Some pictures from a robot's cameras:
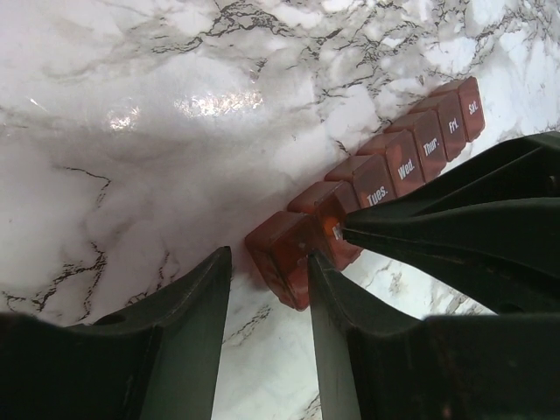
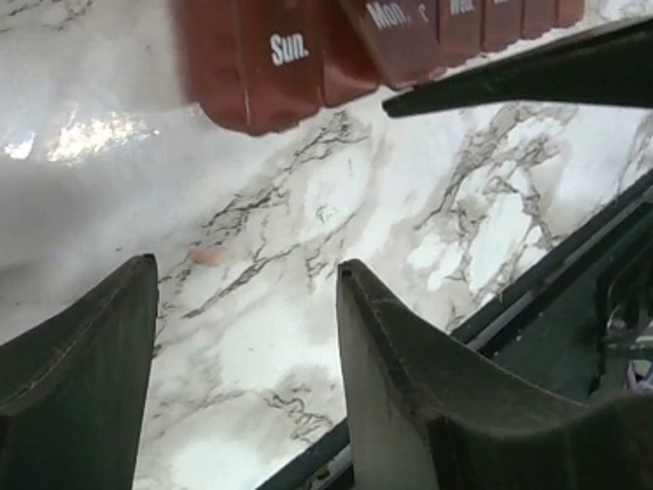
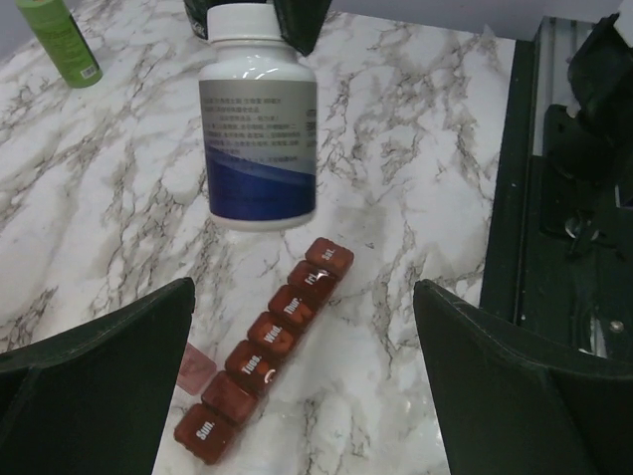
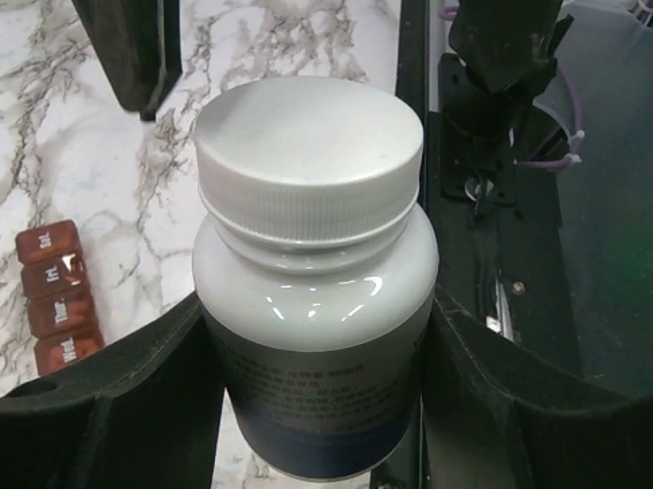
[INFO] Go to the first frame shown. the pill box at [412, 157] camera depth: 19.5 cm
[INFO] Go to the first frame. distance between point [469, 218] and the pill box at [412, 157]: 10.1 cm
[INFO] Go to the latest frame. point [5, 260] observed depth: 39.1 cm
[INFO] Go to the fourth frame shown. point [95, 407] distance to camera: 6.9 cm
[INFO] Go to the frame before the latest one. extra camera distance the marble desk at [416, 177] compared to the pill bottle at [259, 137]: 27.7 cm
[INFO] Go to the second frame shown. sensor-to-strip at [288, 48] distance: 16.2 cm
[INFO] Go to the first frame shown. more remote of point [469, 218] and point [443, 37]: point [443, 37]
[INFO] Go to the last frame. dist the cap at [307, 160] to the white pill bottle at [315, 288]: 2.2 cm
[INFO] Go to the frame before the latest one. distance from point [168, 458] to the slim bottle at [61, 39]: 49.7 cm
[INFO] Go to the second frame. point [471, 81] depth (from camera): 15.9 cm
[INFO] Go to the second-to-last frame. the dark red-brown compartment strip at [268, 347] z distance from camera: 30.6 cm
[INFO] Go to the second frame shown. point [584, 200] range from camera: 40.1 cm
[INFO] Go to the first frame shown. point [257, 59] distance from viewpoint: 15.3 cm
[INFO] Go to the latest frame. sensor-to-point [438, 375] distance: 11.0 cm
